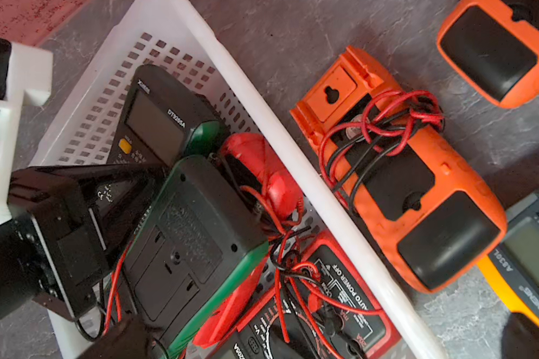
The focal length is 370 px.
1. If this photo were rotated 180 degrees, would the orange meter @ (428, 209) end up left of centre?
yes
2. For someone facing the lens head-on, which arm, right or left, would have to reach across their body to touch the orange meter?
right
